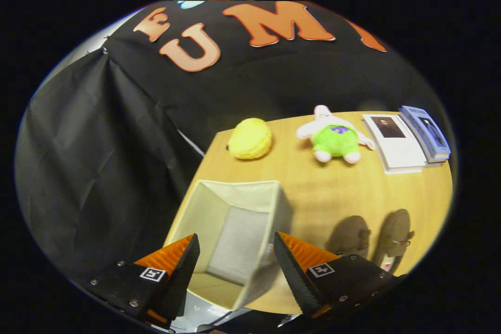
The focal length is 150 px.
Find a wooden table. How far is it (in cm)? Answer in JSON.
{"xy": [333, 194], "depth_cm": 31.7}
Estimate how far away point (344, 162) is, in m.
0.346
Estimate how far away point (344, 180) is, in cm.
32.0
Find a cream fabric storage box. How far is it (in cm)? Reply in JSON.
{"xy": [235, 232], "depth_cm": 37.4}
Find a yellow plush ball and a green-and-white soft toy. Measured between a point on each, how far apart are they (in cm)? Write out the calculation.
Yellow plush ball: at (250, 138), depth ≈ 46.2 cm
Green-and-white soft toy: at (335, 138), depth ≈ 30.2 cm
Offset in the image plane ≈ 19.6 cm
Depth offset = 46.2 − 30.2 = 16.0 cm
Distance = √(offset in the image plane² + depth offset²) = √(19.6² + 16.0²) = 25.3 cm
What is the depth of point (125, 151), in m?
0.623
